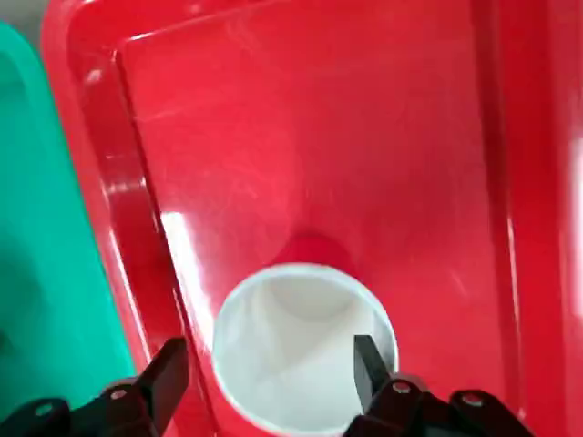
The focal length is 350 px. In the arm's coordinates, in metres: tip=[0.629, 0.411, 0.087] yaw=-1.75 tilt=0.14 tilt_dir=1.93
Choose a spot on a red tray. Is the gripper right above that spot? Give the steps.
Red tray: at (392, 141)
Going straight down, the gripper lands at: (292, 287)
Error right in the picture: about 0.059 m
Error up in the picture: about 0.088 m
Picture right, in the arm's axes = (cos(yaw), sin(yaw)) = (cos(-1.75), sin(-1.75)) = (-0.178, -0.984)
Picture up, in the arm's axes = (-sin(yaw), cos(yaw)) = (0.984, -0.178)
Move = error right * picture right + error up * picture up = 0.059 * (-0.178, -0.984) + 0.088 * (0.984, -0.178) = (0.076, -0.074) m
New position = tip + move = (0.629, 0.411) + (0.076, -0.074) = (0.705, 0.337) m
Length of the move = sqrt(0.076^2 + (-0.074)^2) = 0.106 m
Lined up (within 0.02 m)? 0.106 >= 0.02, so no
